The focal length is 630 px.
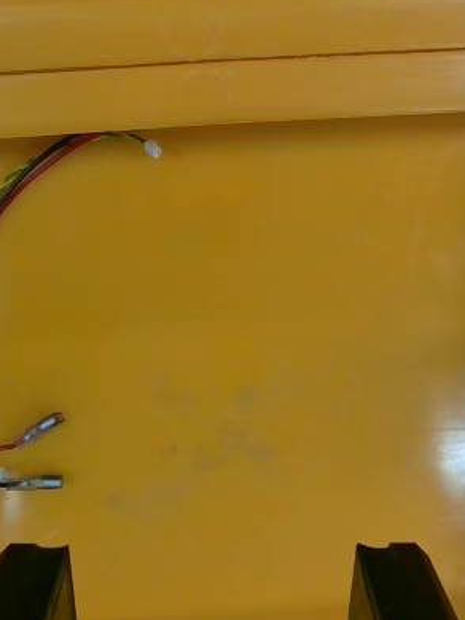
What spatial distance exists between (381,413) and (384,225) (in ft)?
0.266

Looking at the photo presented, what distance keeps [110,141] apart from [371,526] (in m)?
0.201

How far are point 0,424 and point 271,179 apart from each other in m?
0.146

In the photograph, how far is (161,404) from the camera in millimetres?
258

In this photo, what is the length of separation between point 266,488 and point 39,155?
0.166 metres

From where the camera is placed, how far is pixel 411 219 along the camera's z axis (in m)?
0.235

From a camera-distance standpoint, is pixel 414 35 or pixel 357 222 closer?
pixel 414 35

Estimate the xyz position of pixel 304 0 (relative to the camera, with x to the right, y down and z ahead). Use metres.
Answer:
(0.017, -0.073, 0.144)

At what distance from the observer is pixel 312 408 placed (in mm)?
263

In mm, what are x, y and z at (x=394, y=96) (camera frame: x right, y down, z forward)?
(40, -53, 154)

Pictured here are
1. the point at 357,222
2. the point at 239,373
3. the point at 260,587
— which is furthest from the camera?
the point at 260,587

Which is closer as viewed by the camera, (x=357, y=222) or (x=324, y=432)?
(x=357, y=222)

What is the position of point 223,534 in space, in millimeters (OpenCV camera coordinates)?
(-4, 98, 285)

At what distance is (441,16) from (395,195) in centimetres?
8.9

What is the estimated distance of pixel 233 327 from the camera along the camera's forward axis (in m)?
0.247

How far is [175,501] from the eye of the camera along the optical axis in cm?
27.6

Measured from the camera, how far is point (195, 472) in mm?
271

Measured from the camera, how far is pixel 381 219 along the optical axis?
234 mm

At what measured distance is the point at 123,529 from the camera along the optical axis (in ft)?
0.920

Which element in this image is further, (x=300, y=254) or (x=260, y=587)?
(x=260, y=587)

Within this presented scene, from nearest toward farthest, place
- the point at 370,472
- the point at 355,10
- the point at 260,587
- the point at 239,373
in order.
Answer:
the point at 355,10, the point at 239,373, the point at 370,472, the point at 260,587

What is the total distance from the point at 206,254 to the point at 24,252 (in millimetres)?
67

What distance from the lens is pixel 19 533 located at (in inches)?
10.92
